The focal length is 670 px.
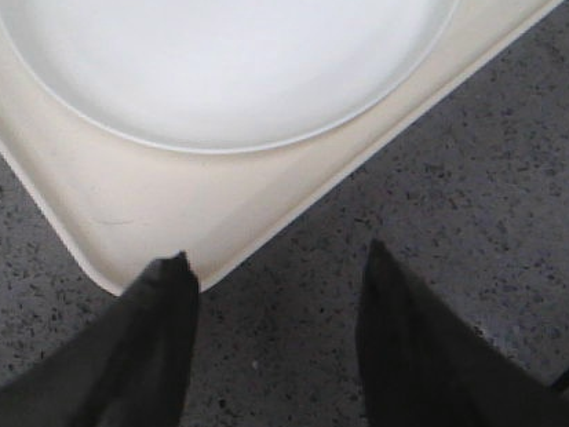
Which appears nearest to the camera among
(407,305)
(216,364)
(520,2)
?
(407,305)

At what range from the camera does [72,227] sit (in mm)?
242

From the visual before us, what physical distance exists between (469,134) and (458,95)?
0.61 inches

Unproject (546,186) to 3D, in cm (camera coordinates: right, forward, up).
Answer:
(9.2, 24.0, 1.0)

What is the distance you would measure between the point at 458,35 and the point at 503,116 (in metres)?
0.04

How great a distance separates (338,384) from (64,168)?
0.13 meters

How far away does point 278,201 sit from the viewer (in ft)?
0.80

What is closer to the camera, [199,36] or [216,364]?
[216,364]

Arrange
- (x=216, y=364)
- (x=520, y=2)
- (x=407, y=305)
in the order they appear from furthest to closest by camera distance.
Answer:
(x=520, y=2)
(x=216, y=364)
(x=407, y=305)

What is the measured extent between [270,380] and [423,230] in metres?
0.07

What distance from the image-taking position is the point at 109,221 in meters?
0.25

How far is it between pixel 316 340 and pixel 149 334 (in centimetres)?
14.2

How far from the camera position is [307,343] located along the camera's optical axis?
0.23 meters

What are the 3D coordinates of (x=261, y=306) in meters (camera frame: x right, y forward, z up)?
(-0.008, 0.238, -0.032)

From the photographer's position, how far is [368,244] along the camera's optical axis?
0.24 m

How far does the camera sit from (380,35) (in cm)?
25.4

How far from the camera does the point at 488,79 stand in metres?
0.25

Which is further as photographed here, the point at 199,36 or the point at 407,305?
the point at 199,36

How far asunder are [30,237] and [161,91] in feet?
0.24

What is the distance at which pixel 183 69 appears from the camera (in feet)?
0.84

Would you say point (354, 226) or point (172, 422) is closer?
point (172, 422)

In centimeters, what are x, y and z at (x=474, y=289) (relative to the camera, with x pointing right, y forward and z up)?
(6.4, 23.4, -2.6)

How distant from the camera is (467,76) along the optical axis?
247 millimetres
